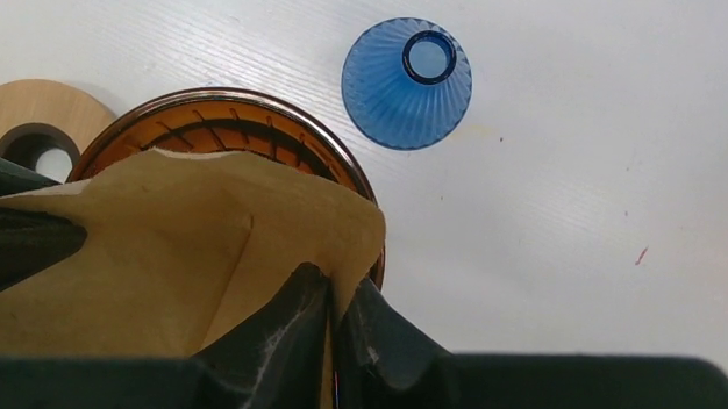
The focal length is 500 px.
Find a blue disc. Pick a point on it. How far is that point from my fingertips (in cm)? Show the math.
Where the fingertips would meet: at (329, 270), depth: about 14.9 cm
Blue disc: at (408, 71), depth: about 28.7 cm
Forward = object depth - fingertip depth = 28.7 - 14.9 = 13.8 cm
Right of the fingertips: about 4.3 cm
Down from the fingertips: about -9.7 cm
Straight-line distance = sqrt(forward^2 + right^2 + down^2) = sqrt(13.8^2 + 4.3^2 + (-9.7)^2) = 17.4 cm
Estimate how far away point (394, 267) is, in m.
0.371
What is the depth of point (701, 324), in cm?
38.1
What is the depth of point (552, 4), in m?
0.364
